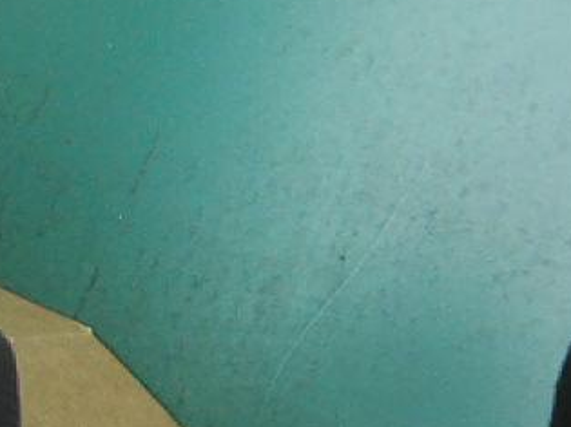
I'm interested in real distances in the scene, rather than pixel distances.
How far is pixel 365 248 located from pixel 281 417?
0.063 meters

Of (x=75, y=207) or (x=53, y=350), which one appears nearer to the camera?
(x=53, y=350)

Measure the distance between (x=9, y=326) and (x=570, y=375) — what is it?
0.201m

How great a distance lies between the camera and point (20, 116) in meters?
0.333

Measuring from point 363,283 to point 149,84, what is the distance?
4.20 inches

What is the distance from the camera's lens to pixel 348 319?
12.03 inches

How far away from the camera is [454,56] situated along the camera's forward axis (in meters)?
0.311

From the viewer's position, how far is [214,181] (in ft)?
1.045

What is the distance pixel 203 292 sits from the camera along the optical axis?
0.314m

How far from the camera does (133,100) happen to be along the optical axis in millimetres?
327

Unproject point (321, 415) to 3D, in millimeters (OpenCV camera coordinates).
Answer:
(12, 67, 303)

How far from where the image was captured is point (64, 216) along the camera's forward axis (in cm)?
32.5

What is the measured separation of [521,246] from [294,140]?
0.085 meters

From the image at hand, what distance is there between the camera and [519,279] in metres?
0.299

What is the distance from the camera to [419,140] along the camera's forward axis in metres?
0.309

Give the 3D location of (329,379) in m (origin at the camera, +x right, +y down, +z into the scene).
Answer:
(0.015, 0.055, 0.304)

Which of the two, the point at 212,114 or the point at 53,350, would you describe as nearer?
the point at 53,350

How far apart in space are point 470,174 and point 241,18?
0.100 m

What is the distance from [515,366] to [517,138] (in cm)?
7.6

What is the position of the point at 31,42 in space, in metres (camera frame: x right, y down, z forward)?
(-0.096, -0.065, 0.336)
